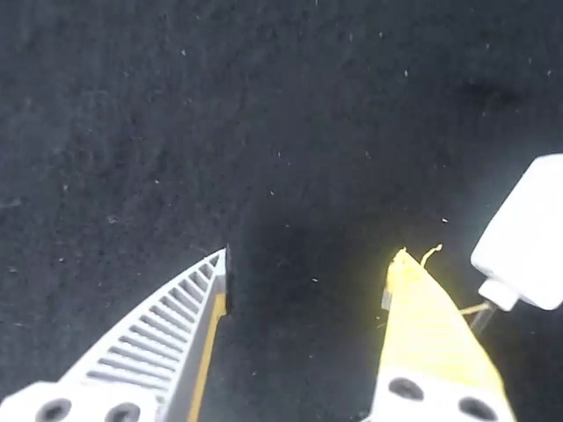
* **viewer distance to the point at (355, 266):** 14.8 cm.
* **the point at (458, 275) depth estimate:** 14.9 cm.
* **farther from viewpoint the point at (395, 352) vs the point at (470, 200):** The point at (470, 200).
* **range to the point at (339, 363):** 14.6 cm.
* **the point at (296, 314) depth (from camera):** 14.6 cm.
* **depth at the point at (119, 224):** 14.5 cm.
